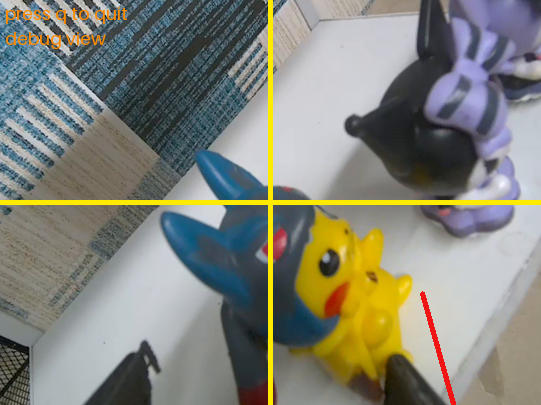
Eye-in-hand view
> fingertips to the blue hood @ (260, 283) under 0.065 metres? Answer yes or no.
yes
